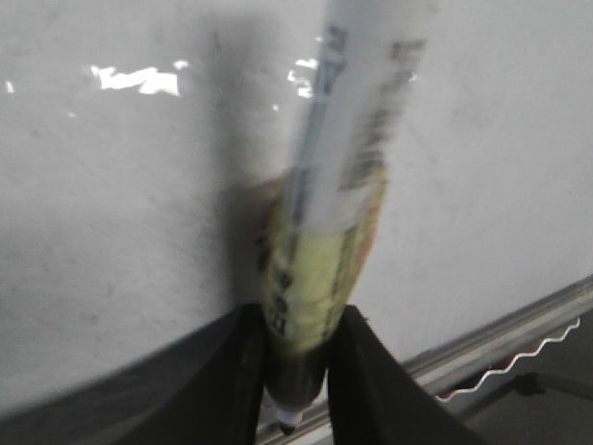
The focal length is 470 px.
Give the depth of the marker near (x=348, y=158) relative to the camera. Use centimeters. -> Estimated at 7.1 centimeters.
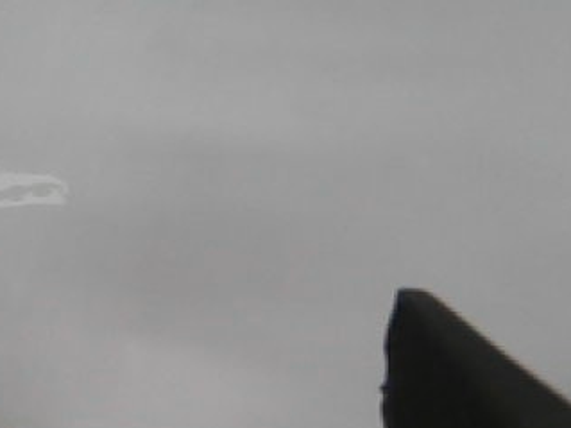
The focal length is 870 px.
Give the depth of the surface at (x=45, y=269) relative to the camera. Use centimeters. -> Estimated at 25.1 centimeters.
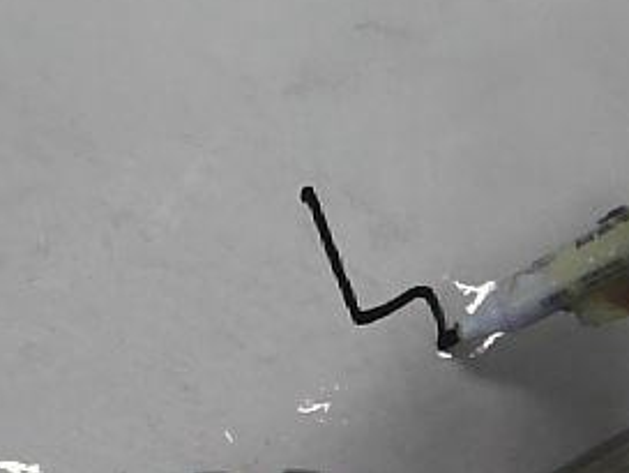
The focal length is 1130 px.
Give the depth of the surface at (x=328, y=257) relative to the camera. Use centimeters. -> Estimated at 31.4 centimeters.
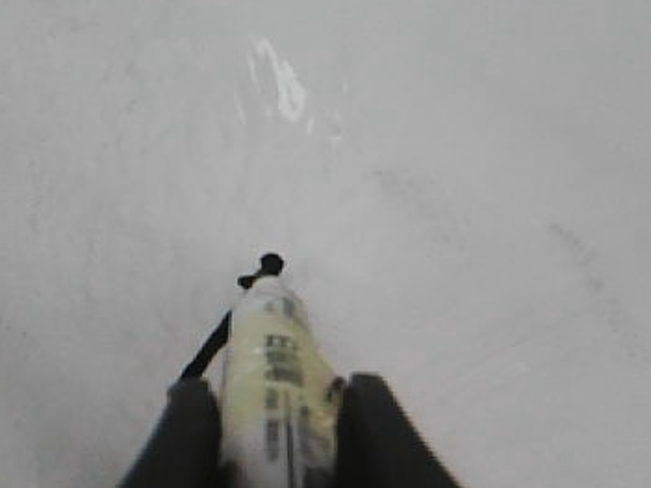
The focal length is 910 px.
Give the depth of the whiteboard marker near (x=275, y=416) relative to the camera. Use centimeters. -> Estimated at 10.5 centimeters.
